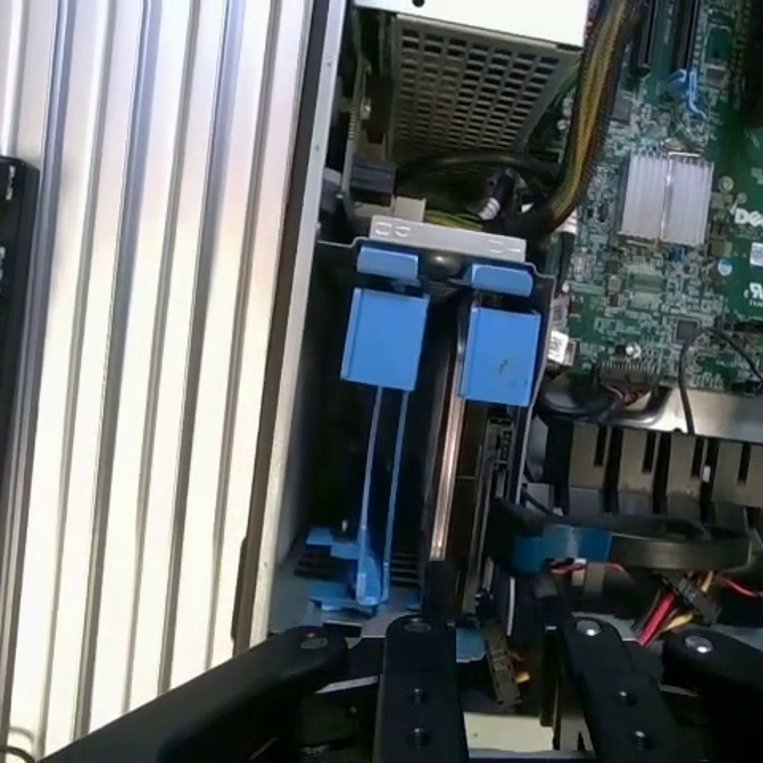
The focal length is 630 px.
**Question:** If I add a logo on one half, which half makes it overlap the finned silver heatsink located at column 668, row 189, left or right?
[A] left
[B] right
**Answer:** [B]

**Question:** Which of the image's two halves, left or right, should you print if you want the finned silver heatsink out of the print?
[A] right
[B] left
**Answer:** [B]

